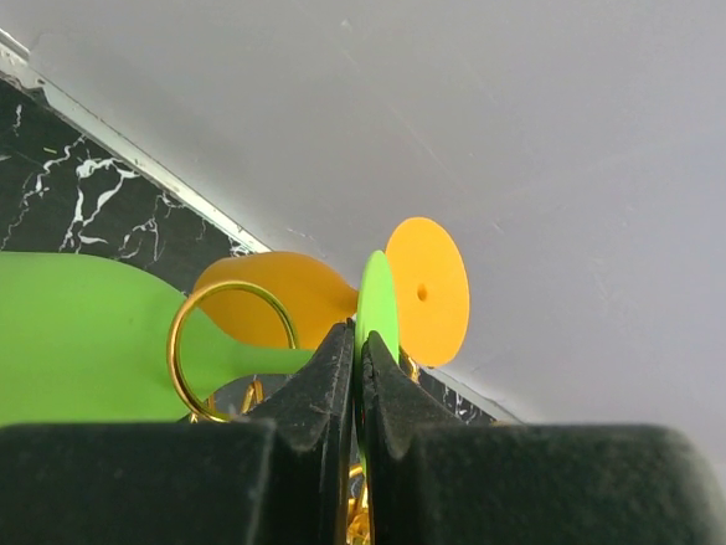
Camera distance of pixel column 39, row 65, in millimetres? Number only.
421
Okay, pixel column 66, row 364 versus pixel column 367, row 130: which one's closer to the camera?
pixel column 66, row 364
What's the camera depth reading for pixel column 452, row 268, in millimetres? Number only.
264
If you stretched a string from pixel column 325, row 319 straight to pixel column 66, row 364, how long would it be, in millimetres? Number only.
151
